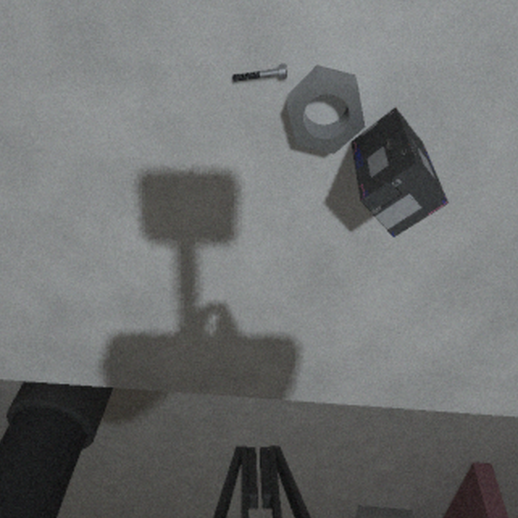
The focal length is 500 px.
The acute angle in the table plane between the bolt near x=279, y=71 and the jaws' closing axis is 9 deg.
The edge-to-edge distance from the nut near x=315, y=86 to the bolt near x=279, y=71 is 8 millimeters.
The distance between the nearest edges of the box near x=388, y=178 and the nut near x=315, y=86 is 8 millimeters.
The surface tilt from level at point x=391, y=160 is 90 deg.
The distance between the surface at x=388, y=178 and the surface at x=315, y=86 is 66 millimeters.
